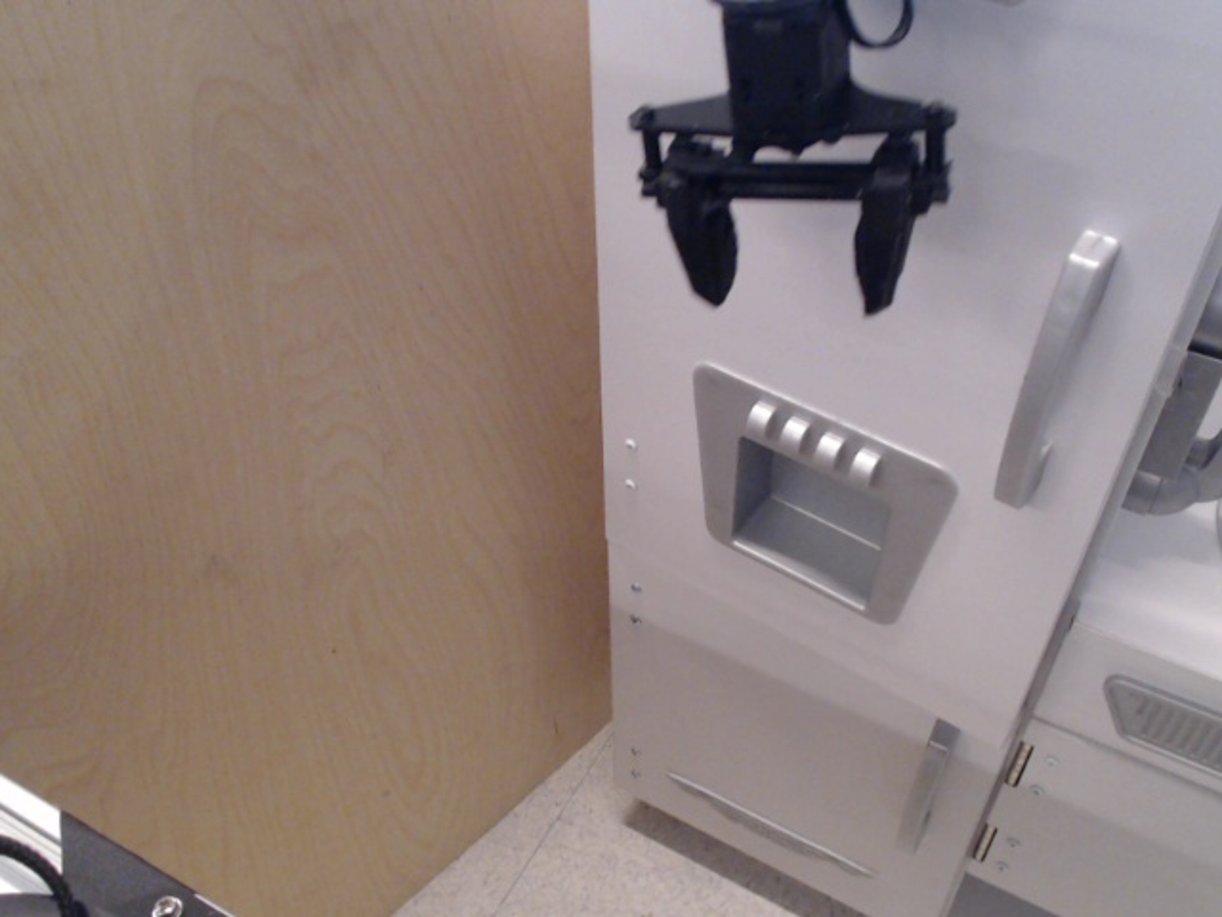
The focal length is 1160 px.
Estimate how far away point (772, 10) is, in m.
0.325
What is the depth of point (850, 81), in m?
0.377
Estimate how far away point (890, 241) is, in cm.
36.4
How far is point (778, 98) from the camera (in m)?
0.350
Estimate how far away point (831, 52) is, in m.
0.352
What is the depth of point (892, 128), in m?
0.347
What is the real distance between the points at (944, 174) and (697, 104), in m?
0.083
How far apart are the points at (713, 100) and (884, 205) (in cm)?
6.9
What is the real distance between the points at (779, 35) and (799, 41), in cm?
0.6
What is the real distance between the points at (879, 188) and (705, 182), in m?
0.058
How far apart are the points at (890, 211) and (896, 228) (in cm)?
0.6
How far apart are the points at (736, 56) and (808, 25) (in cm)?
2.4
